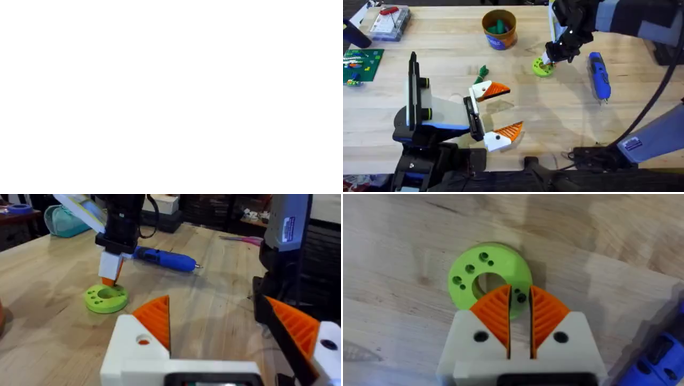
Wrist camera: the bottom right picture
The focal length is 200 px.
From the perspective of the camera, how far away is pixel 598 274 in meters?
0.215

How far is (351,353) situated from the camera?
0.904 feet

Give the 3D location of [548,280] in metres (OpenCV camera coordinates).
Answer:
(0.037, -0.007, 0.220)

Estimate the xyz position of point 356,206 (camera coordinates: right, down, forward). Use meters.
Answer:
(-0.159, -0.081, 0.193)

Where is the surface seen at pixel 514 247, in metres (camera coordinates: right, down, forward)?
(-0.002, -0.042, 0.205)

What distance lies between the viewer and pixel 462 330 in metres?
0.143

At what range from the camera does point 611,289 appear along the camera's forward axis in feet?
0.730

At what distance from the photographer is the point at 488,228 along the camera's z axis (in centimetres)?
19.8

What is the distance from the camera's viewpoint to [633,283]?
0.219m

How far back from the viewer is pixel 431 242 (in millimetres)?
206

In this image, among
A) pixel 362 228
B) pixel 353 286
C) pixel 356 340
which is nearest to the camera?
pixel 362 228

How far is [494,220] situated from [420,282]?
0.369 ft

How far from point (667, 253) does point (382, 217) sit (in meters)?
0.296

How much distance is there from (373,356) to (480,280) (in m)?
0.203

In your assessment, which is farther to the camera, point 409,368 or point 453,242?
point 409,368

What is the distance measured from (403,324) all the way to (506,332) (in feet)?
0.578

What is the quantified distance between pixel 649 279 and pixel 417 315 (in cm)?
27.7

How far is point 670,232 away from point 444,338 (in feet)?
0.939

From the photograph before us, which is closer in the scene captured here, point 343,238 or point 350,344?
point 343,238

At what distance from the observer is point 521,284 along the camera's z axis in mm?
200

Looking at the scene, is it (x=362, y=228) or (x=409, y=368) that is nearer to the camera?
(x=362, y=228)

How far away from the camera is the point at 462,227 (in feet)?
0.651

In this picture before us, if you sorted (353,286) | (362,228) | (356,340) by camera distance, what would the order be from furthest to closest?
(356,340), (353,286), (362,228)
